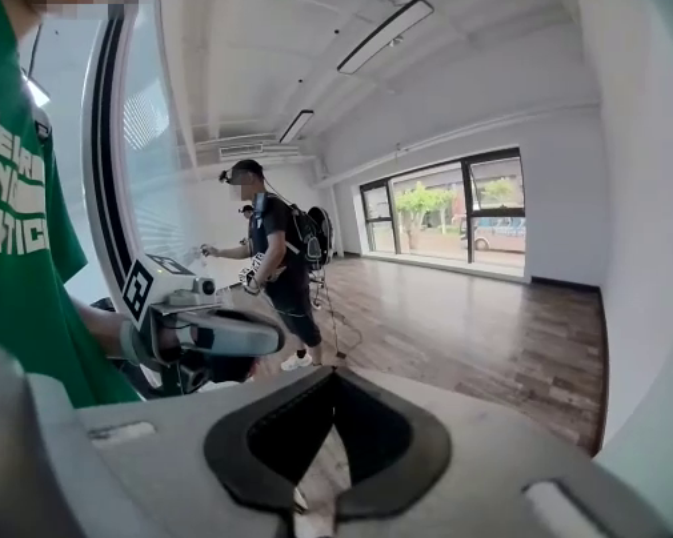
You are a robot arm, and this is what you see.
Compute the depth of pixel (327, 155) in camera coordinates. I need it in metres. 4.81
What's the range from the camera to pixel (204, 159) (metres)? 3.44
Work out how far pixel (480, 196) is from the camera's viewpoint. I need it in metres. 2.69
